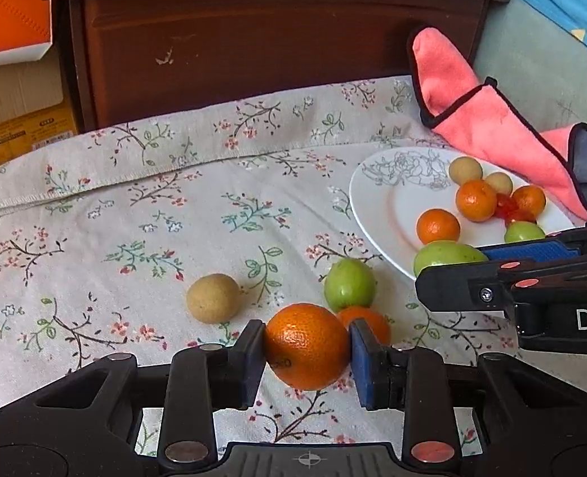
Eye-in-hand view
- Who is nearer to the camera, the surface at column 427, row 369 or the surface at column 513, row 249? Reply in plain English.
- From the camera's viewpoint, the closer of the surface at column 427, row 369 and the surface at column 513, row 249 is the surface at column 427, row 369.
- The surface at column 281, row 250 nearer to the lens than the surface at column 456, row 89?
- yes
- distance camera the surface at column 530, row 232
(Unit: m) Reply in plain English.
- The surface at column 530, row 232 lies at roughly 0.270 metres from the camera.
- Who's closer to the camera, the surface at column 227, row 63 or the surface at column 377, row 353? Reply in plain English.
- In the depth comparison of the surface at column 227, row 63 and the surface at column 377, row 353, the closer one is the surface at column 377, row 353.
